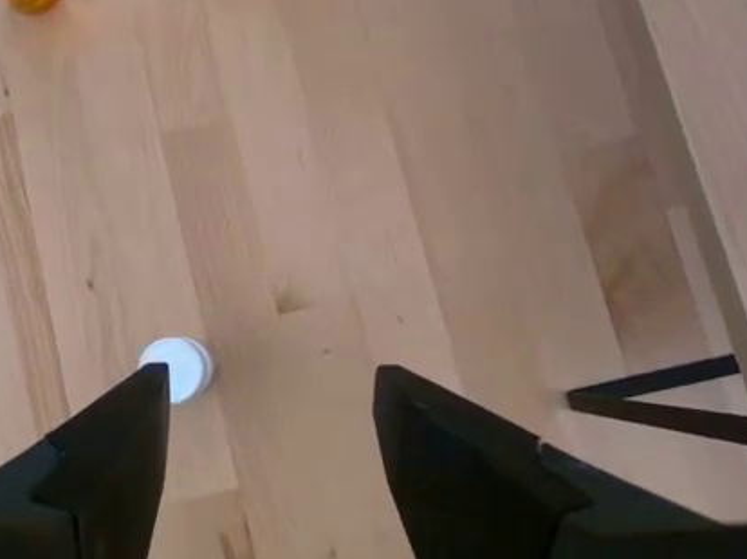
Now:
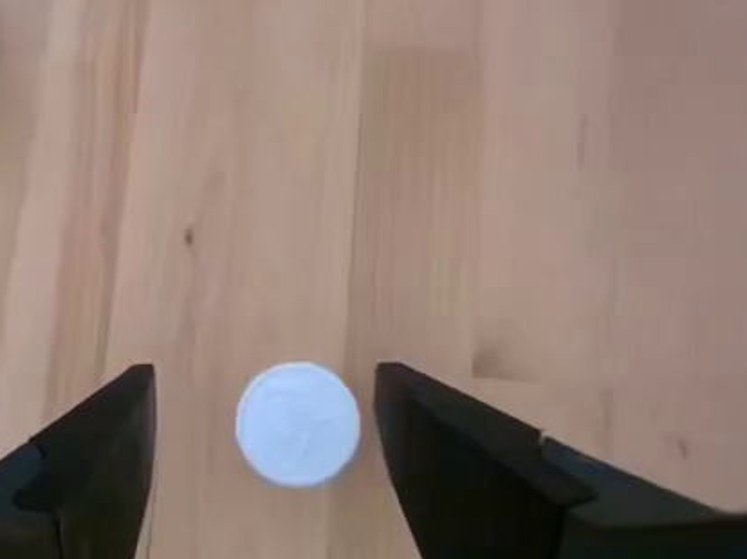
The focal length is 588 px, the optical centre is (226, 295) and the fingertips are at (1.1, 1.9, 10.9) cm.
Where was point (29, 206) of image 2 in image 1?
out of view
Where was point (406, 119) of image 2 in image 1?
[198, 173]
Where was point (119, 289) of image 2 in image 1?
[57, 329]
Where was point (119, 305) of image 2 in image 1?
[60, 338]
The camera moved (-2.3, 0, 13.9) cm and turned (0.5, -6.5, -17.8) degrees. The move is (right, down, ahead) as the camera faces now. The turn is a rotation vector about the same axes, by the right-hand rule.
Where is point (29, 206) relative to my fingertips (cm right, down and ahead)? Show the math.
Same point in image 1: out of view, so can't triangulate
Depth ≈ 24.9 cm
Right of the camera = (x - centre x) × depth / focal length = (29 - 226) × 24.9 / 588 = -8.3 cm
Down from the camera = (y - centre y) × depth / focal length = (206 - 295) × 24.9 / 588 = -3.8 cm
From the fingertips = (right, down, depth) - fingertips = (-8.3, -3.8, 24.9) - (1.1, 1.9, 10.9) = (-9.4, -5.7, 14.0) cm
Would closing now pinch that exact spot? no
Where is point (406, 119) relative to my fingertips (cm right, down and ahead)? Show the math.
Same point in image 1: (198, 173)
Lens distortion: small
Without the rotation = (198, 173) rotated by (-0.5, 6.5, 17.8) degrees = (302, 185)
Parallax in x = 302 - 406 = -104 px
Pixels from centre = 302 - 226 = 76 px
Depth = (focal length × move right - pixels from centre × move ahead) / parallax = (588 × (-2.3) - 76 × 13.9) / (-104) = (-1352.4 - 1056.4) / (-104) = -2408.8 / (-104) = 23.2 cm
Right of the camera = (x - centre x) × depth / focal length = (406 - 226) × 23.2 / 588 = 7.1 cm
Down from the camera = (y - centre y) × depth / focal length = (119 - 295) × 23.2 / 588 = -6.9 cm
From the fingertips = (right, down, depth) - fingertips = (7.1, -6.9, 23.2) - (1.1, 1.9, 10.9) = (6.0, -8.8, 12.3) cm
Would closing now pinch that exact spot? no
